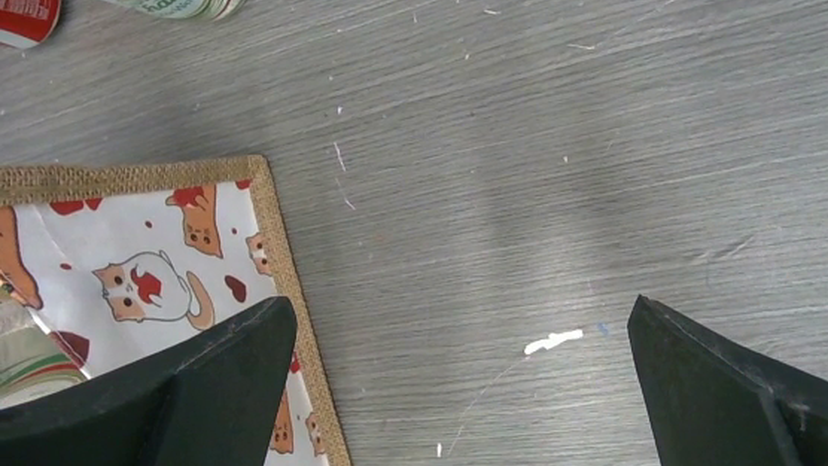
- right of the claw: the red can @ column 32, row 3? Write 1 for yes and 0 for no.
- 0
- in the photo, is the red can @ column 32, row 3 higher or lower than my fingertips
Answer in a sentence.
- The red can @ column 32, row 3 is higher in the photo.
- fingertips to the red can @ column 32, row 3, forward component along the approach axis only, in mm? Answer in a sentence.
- The gripper's remaining advance to be level with the red can @ column 32, row 3 is 238 millimetres.
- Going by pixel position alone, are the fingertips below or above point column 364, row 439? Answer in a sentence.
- The fingertips appear above point column 364, row 439 in the image.
